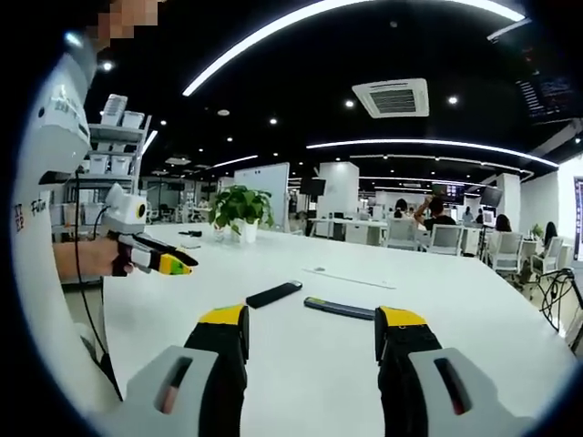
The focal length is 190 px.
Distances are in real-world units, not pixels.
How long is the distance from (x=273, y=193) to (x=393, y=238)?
1777 mm

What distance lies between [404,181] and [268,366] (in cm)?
605.8

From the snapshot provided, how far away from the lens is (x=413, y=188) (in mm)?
5168

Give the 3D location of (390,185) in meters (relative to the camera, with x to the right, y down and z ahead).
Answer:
(2.519, -1.143, 5.423)

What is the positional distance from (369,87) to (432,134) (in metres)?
2.192

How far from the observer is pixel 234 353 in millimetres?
61

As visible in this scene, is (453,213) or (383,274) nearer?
(383,274)

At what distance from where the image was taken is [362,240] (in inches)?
129.39

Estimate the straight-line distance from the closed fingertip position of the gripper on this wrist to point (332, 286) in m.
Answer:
0.371

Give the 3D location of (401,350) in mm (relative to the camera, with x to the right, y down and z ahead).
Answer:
(39, 54, 61)

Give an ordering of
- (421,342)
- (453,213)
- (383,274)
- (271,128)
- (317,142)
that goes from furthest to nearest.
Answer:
(317,142) > (271,128) > (453,213) > (383,274) > (421,342)

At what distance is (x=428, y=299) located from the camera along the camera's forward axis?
0.371 m

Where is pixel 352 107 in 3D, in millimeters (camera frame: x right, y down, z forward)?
(752, -1960, 2795)

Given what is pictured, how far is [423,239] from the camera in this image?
2.339m

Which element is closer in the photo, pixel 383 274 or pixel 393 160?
pixel 383 274

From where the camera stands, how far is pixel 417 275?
0.553 m

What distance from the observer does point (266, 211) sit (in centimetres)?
103.0

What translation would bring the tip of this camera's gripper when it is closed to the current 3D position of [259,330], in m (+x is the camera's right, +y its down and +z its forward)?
(-0.089, 0.118, 0.137)

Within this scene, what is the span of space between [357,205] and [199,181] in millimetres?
4974

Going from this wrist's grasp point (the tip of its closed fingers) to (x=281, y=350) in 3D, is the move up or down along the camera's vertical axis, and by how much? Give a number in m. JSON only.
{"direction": "down", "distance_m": 0.123}

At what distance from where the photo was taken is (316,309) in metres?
0.351

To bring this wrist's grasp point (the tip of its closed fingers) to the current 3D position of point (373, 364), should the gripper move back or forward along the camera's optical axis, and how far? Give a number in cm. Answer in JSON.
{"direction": "forward", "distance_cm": 6.4}

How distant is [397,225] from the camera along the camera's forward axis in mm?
2507

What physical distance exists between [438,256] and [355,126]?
3.362 metres

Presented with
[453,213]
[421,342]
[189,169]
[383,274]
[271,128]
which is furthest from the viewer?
[189,169]

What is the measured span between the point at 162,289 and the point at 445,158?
5.799 metres

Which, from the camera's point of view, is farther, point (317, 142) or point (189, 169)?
point (189, 169)
